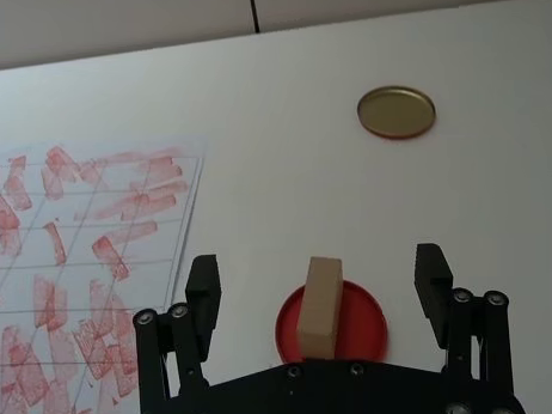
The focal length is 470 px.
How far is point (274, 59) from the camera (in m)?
0.483
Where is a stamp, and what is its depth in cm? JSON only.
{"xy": [320, 304], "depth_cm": 24.6}
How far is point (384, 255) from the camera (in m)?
0.309
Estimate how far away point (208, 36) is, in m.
0.523
